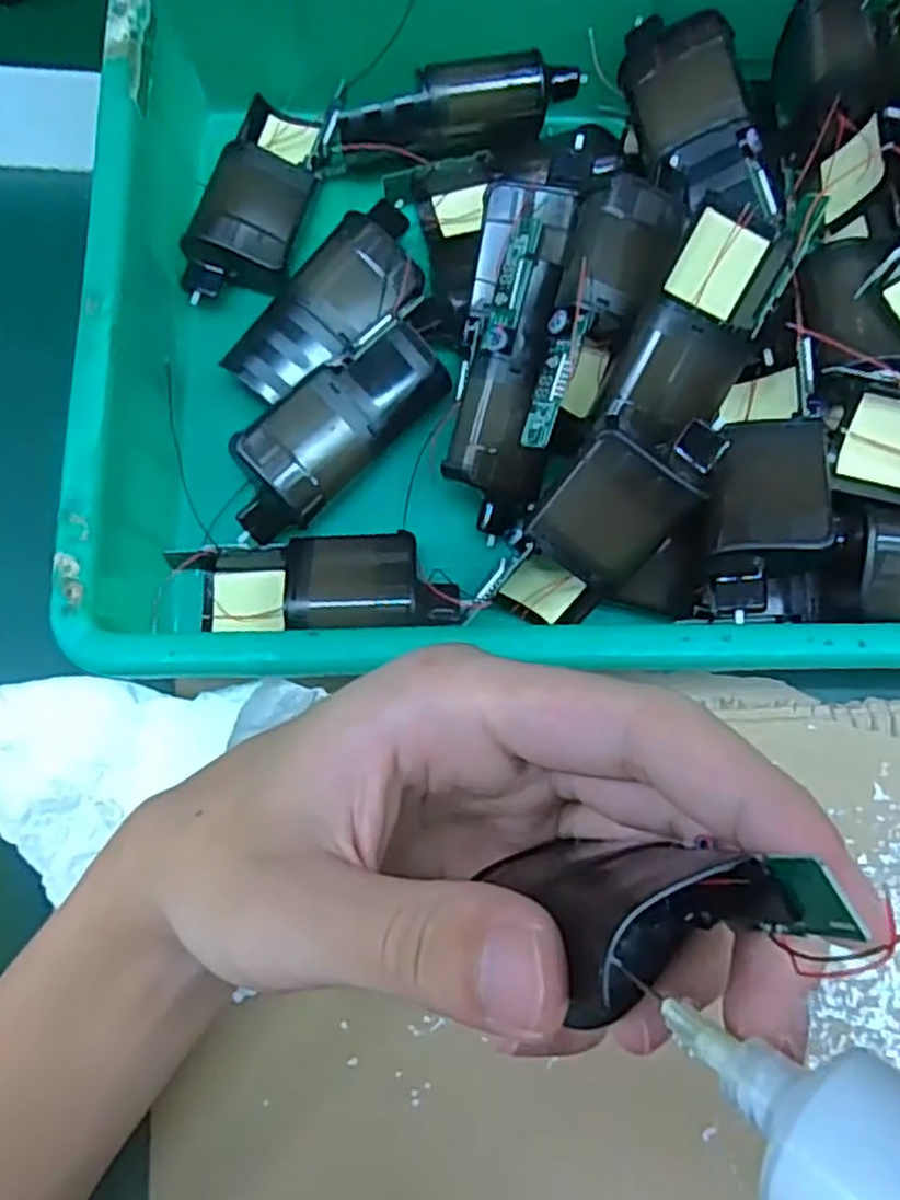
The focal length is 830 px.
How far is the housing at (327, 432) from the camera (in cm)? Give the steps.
Edge pixels: (237, 518), (436, 356)
Actual size ≈ 8.9 cm
Size in the image = √((436 − 237)² + (518 − 356)²) = 257 px
Depth = focal length × actual size / size in the image = 830 × 8.9 / 257 = 28.7 cm
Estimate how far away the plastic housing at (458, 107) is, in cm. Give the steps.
Edge pixels: (333, 128), (584, 80)
Actual size ≈ 9.5 cm
Size in the image = √((584 − 333)² + (128 − 80)²) = 256 px
Depth = focal length × actual size / size in the image = 830 × 9.5 / 256 = 30.8 cm
